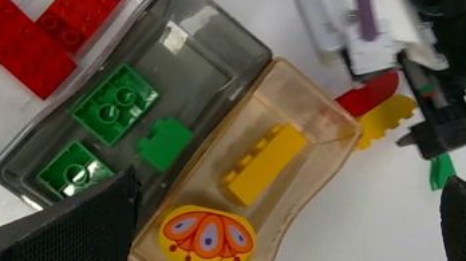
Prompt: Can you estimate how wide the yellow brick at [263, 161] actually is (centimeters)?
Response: 2.6

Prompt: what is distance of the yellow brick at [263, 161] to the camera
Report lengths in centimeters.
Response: 36.2

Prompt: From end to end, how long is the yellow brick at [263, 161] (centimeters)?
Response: 6.6

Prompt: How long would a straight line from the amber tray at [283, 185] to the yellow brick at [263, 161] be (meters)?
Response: 0.046

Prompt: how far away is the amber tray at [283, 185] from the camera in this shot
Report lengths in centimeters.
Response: 40.1

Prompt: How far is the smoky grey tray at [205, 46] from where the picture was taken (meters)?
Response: 0.388

